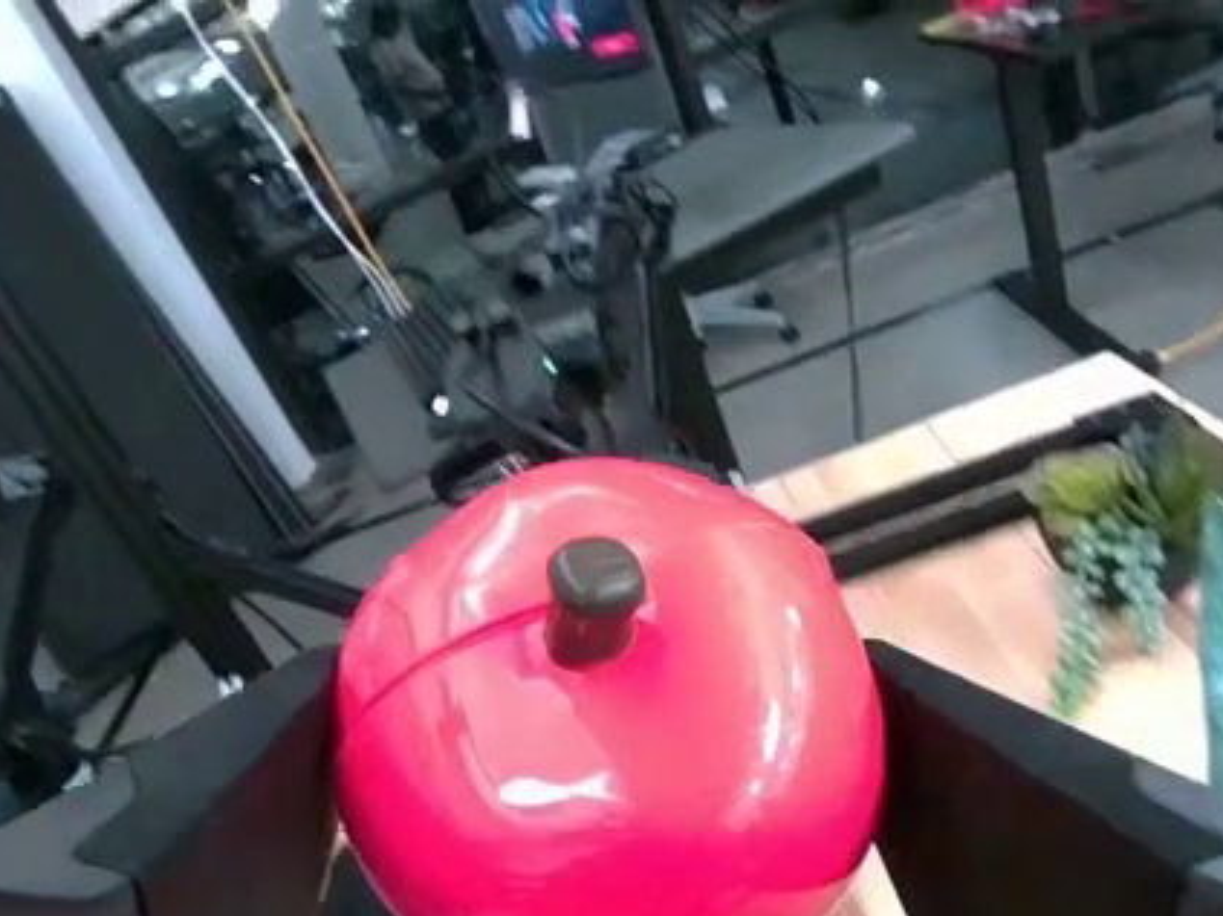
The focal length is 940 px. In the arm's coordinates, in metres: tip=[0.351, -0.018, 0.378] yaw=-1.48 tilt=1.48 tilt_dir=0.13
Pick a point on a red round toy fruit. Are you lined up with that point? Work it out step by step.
Red round toy fruit: pixel (611, 767)
Going straight down, the gripper lands at: (606, 683)
Gap right in the image ≈ 0.002 m
Gap up in the image ≈ -0.026 m
Image right, in the arm's axes = (cos(yaw), sin(yaw)) = (cos(-1.48), sin(-1.48)) = (0.091, -0.996)
Image up, in the arm's axes = (-sin(yaw), cos(yaw)) = (0.996, 0.091)
Move = gap right × image right + gap up × image up = 0.002 × (0.091, -0.996) + (-0.026) × (0.996, 0.091) = (-0.026, -0.004) m
Goal = tip + move = (0.351, -0.018) + (-0.026, -0.004) = (0.325, -0.022) m
Distance to move = √((-0.026)² + (-0.004)²) = 0.026 m
Lined up (within 0.02 m)? 0.026 ≥ 0.02, so no
